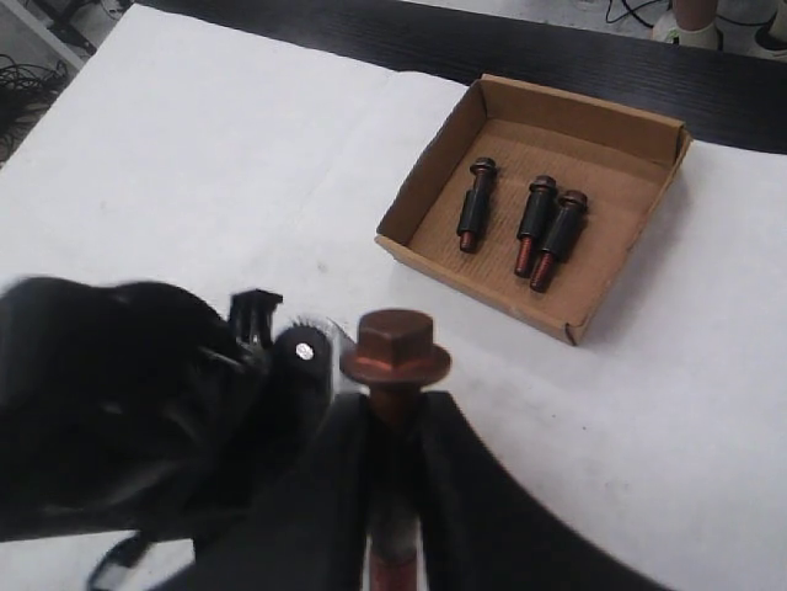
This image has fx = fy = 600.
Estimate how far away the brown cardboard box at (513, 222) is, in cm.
41.1
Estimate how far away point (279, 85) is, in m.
0.594
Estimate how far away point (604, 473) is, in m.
0.350
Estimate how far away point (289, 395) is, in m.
0.182
